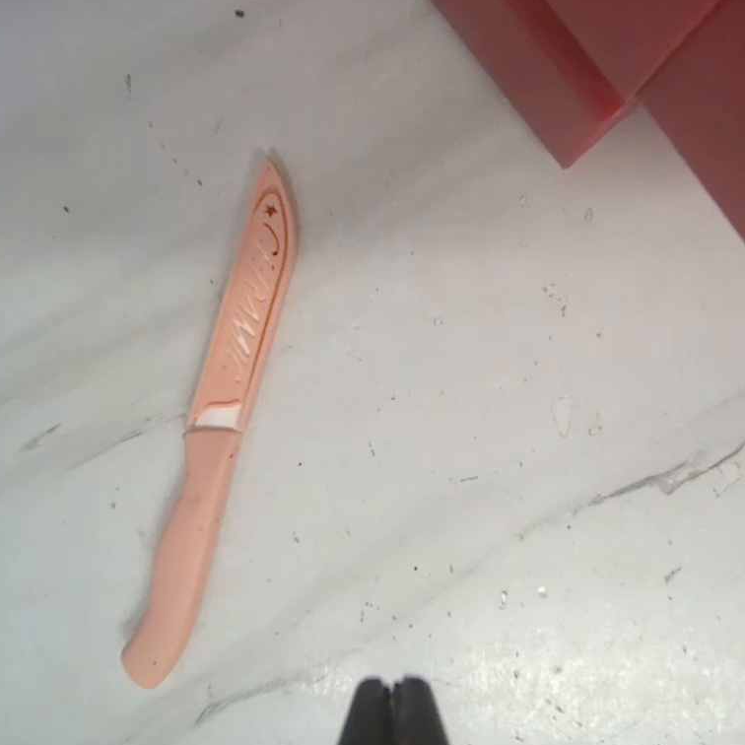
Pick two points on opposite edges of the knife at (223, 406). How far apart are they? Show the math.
Actual span ≈ 16.8 cm
Edge pixels: (145, 687), (285, 184)
Span in pixels = sqrt((285 - 145)^2 + (687 - 184)^2) = 522 px
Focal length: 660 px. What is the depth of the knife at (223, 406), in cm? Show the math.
Distance = focal length * actual span / span in pixels = 660 * 16.8 / 522 = 21.2 cm
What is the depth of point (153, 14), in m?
0.224
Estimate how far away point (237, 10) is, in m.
0.222
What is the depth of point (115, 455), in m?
0.233
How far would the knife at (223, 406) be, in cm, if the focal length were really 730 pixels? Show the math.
Distance = focal length * actual span / span in pixels = 730 * 16.8 / 522 = 23.5 cm
